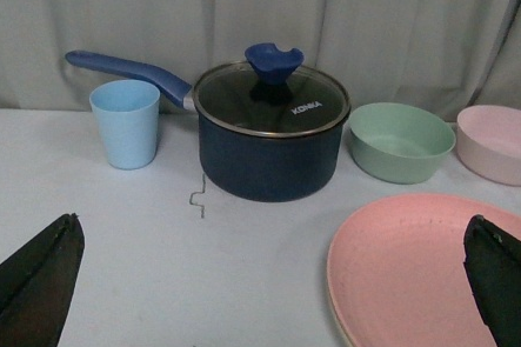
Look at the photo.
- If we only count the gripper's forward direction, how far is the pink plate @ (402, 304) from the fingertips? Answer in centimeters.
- 17.5 cm.
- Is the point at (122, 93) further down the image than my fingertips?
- No.
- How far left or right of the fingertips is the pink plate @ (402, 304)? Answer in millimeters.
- 139 mm to the right.
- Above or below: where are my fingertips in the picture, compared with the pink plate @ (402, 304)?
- Above.
